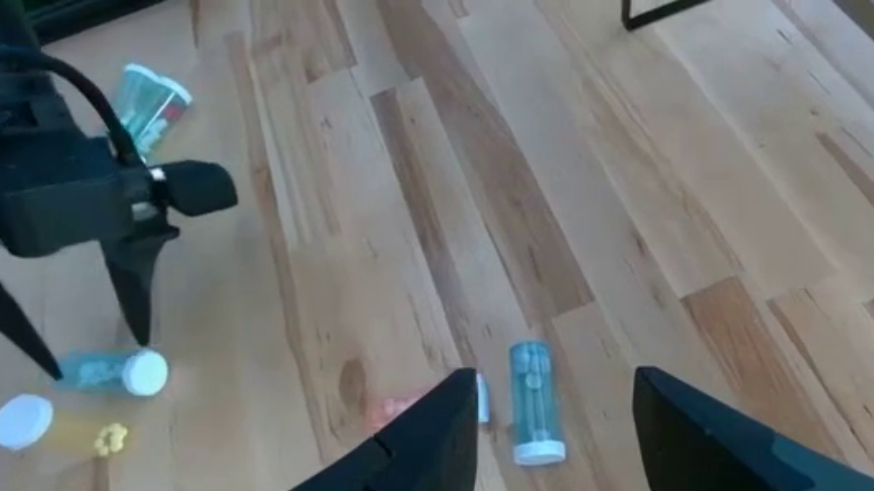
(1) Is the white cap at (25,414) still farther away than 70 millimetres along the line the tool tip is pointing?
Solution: yep
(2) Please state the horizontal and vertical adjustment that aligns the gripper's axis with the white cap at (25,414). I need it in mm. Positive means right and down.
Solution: (-261, 95)
